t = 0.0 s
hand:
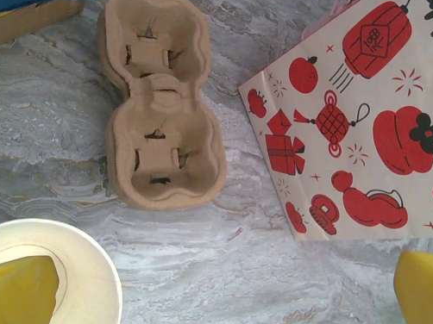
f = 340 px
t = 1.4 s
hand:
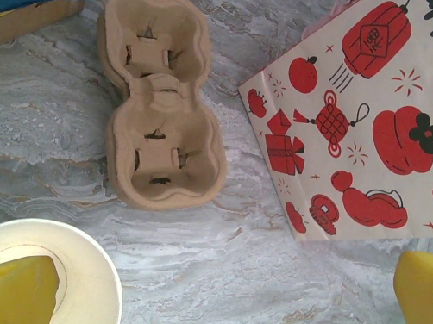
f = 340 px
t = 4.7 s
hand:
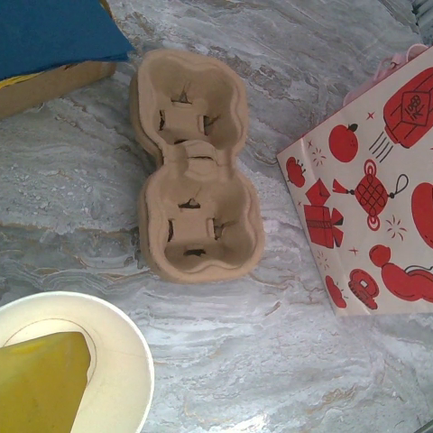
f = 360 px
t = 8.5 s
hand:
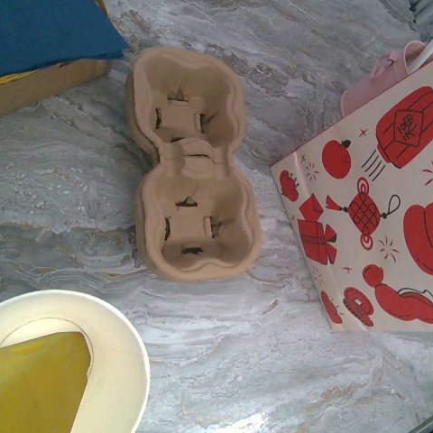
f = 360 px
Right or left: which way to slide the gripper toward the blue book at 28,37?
left
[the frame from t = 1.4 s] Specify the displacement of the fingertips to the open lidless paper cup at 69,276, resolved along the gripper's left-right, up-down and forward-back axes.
left 4.5 inches, then down 4.9 inches, then forward 4.5 inches
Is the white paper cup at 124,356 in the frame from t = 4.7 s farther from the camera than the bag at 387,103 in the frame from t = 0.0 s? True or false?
false
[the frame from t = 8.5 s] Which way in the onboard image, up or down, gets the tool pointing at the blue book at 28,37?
up
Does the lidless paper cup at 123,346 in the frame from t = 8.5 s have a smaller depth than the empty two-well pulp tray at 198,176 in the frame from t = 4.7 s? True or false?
true
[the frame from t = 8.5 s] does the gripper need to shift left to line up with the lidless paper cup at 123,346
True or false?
true
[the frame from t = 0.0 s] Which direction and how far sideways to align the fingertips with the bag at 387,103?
right 5.3 inches
